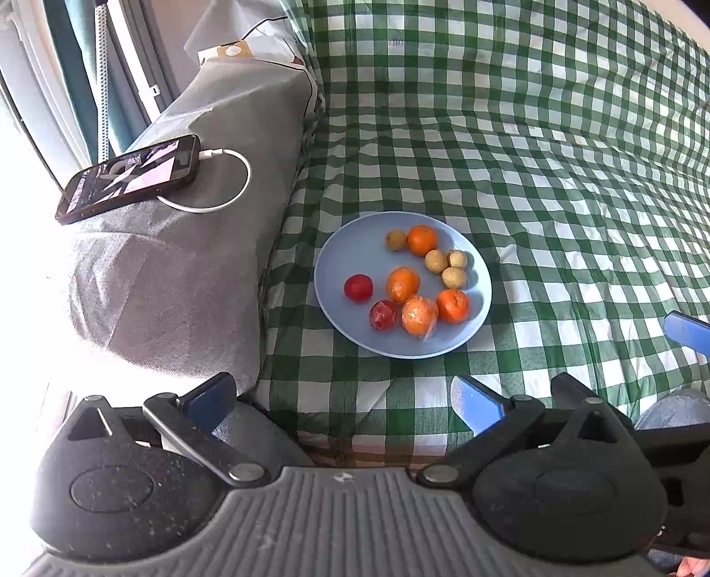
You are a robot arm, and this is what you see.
Measured point to point, the grey padded armrest near <168, 274> and the pale blue plate near <355, 248> are 22.4 cm apart.
From the green-and-white checked cloth near <554, 177> to point <530, 262> it is 23.5 cm.
The depth of the pale blue plate near <355, 248> is 38.9 cm.
The depth of point <563, 144> is 53.1 cm.
The direct distance between the dark phone near <128, 177> and point <563, 144> works out to 75.1 cm.
In this image, the depth of point <225, 108> is roughly 32.1 cm.
